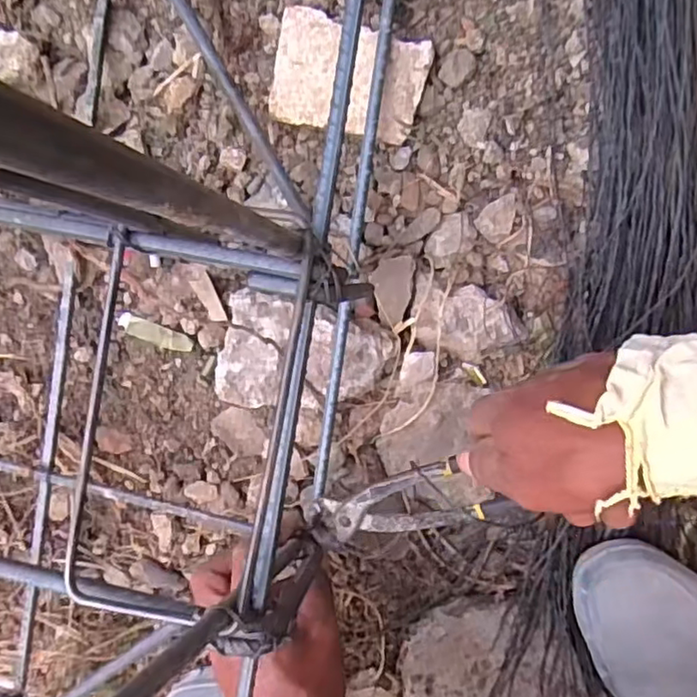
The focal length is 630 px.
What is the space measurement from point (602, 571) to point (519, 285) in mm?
216

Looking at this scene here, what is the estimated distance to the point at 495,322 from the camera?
17.72 inches

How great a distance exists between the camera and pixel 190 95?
1.525 feet

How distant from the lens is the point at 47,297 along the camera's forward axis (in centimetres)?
48.7

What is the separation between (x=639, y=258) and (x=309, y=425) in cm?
26.4

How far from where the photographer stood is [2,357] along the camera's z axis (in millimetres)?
518

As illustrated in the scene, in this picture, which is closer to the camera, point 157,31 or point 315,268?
point 315,268

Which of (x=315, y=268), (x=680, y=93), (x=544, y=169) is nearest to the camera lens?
(x=315, y=268)

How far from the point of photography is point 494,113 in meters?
0.447

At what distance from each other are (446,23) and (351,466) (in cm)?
33.2

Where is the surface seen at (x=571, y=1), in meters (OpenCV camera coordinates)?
(0.152, -0.237, 0.429)

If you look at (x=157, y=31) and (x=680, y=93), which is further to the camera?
(x=157, y=31)

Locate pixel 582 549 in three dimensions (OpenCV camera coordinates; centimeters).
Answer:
(18.0, 15.4, 48.6)

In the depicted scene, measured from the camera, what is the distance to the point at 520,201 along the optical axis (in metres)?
0.455

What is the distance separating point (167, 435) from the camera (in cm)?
50.3

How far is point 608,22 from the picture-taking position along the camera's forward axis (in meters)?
0.416

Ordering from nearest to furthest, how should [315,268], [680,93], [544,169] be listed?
1. [315,268]
2. [680,93]
3. [544,169]

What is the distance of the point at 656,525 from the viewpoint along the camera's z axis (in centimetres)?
48.0

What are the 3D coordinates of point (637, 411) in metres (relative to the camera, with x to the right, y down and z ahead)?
(0.111, 0.024, 0.243)

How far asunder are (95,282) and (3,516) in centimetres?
22.1

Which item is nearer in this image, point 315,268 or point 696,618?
point 315,268

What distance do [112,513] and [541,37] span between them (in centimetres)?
47.9

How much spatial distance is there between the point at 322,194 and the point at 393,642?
14.76 inches
